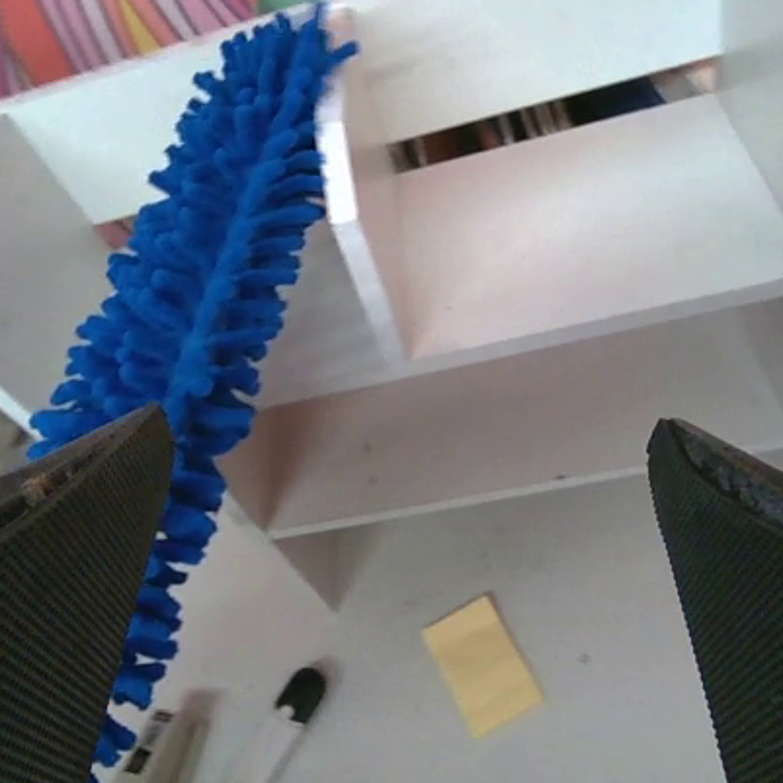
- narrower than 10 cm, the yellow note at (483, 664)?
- Yes.
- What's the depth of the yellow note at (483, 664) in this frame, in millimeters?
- Approximately 501 mm.
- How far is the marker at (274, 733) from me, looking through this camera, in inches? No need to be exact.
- Approximately 20 in.
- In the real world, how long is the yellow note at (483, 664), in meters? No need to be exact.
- Approximately 0.08 m.
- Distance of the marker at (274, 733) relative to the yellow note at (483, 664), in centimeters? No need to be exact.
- Approximately 14 cm.
